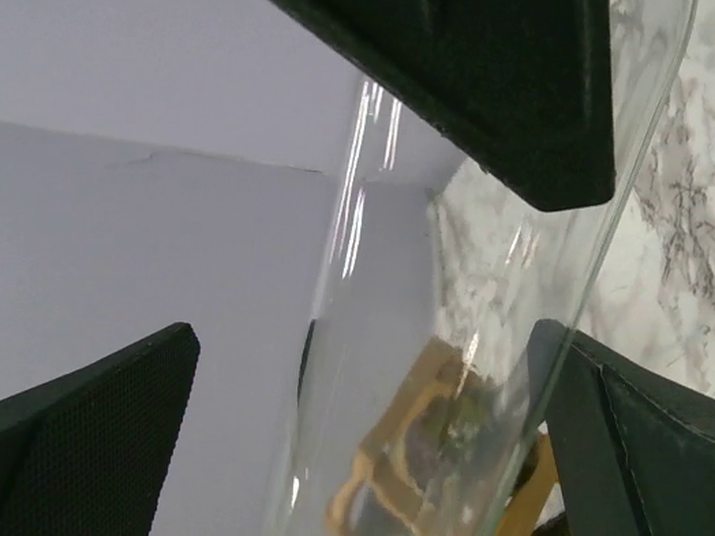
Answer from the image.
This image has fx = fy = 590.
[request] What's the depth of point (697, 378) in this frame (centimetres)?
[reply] 40.5 centimetres.
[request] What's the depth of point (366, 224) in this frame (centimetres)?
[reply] 84.9 centimetres.
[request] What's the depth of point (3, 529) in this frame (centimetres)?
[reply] 7.8 centimetres.
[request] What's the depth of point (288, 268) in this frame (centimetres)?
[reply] 78.2 centimetres.
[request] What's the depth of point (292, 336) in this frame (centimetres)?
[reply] 73.9 centimetres.
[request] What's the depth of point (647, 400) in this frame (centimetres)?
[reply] 9.1 centimetres.
